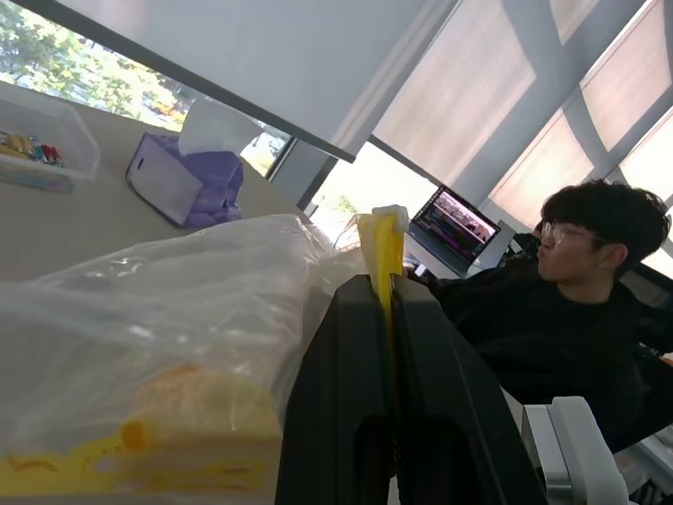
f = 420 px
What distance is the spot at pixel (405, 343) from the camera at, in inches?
2.7in, roughly.
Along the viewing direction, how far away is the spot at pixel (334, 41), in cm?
100.5cm.
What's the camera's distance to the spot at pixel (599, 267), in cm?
88.1cm or so.
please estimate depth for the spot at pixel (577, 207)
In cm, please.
I'd say 87.8cm.
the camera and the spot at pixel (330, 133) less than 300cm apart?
yes
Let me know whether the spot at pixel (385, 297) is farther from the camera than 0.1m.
no
